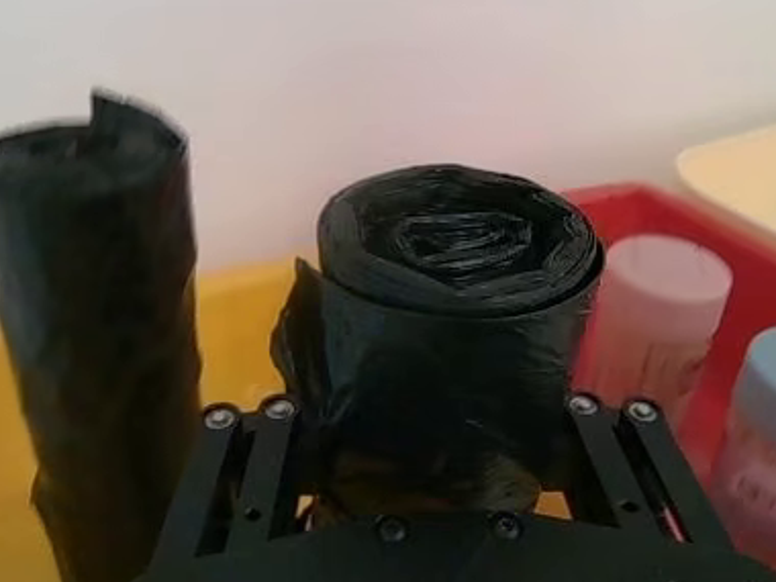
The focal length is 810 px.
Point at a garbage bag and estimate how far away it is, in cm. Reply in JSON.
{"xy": [82, 203], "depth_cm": 16.8}
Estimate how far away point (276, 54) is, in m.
0.37
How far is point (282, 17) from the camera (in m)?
0.36
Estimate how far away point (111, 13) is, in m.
0.32
